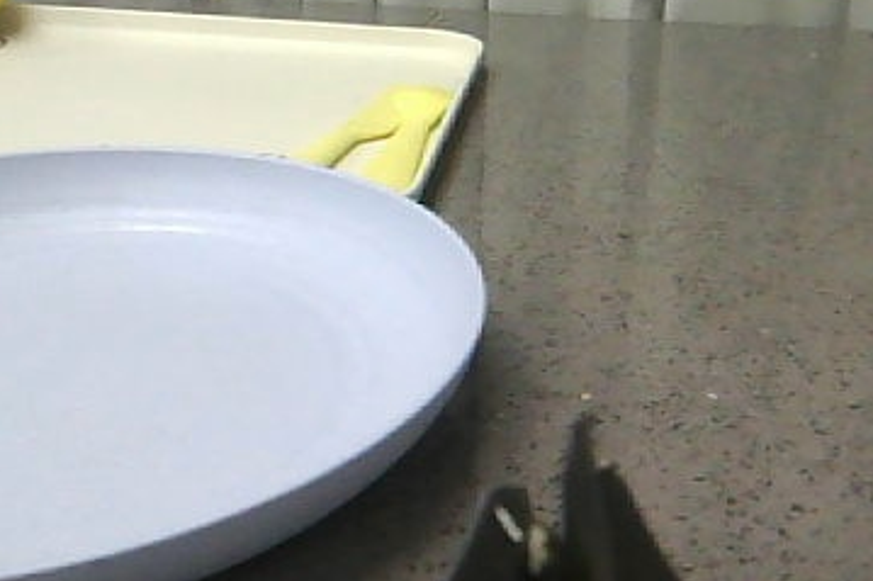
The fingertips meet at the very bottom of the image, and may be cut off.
What is the current distance between the fingertips and the plate at (74,378)?
23.5 cm
